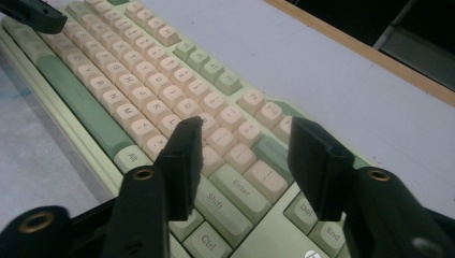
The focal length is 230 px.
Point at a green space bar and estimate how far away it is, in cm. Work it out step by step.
Location: (113, 139)
Edge pixels: (73, 111), (92, 96)
Apparent size = sqrt((92 - 73)^2 + (111 - 96)^2) = 24 px
Actual size: about 1.7 cm
Depth = focal length * actual size / apparent size = 230 * 1.7 / 24 = 16.3 cm
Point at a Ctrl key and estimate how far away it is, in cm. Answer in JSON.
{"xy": [204, 244], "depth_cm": 12.6}
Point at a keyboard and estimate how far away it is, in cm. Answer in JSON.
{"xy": [122, 77], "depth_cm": 19.1}
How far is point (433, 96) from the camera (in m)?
0.330
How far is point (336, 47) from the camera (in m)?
0.357
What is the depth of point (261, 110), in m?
0.187
